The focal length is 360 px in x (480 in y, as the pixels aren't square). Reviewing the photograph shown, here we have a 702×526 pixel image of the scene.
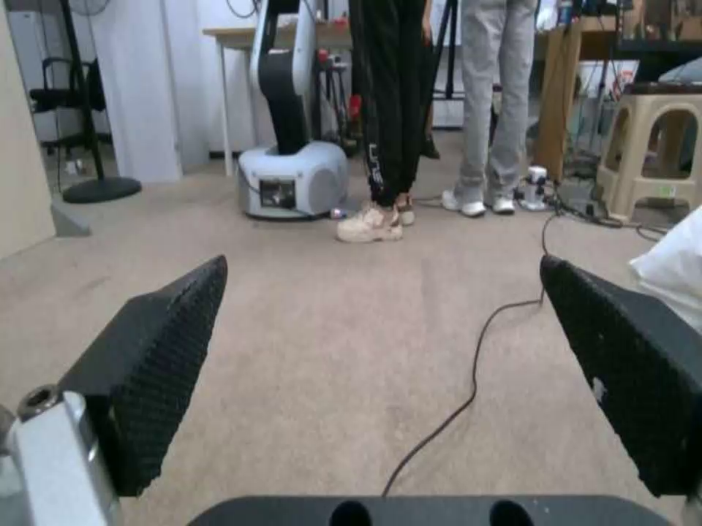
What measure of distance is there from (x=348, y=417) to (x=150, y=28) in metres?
2.274

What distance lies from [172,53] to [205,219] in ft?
4.107

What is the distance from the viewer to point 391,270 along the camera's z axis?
4.253ft

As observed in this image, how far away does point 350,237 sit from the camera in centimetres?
151.9

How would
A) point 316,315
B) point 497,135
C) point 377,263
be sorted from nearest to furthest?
point 316,315
point 377,263
point 497,135

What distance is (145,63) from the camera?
220.3 centimetres

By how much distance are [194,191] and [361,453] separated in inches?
75.30

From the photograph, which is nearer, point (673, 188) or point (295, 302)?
point (295, 302)

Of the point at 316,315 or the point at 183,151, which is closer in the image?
the point at 316,315

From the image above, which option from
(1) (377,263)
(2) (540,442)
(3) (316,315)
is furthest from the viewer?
(1) (377,263)

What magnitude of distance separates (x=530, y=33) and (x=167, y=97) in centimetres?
210.0

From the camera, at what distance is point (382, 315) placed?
3.480ft

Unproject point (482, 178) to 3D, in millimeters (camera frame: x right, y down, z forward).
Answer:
(641, -304, 1757)

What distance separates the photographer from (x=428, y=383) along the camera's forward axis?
824mm

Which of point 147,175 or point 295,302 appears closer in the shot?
point 295,302

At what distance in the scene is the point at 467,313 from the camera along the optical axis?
1.055 m

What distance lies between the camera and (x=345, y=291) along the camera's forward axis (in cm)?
117.8

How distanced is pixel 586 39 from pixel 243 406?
8.045ft

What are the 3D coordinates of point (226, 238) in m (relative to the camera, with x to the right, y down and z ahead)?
(-0.554, -0.074, 1.570)

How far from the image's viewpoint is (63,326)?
100.3 cm

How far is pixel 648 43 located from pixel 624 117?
0.889ft

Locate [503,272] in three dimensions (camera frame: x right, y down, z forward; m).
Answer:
(0.539, 0.032, 1.274)

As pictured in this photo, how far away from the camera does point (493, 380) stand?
0.824m
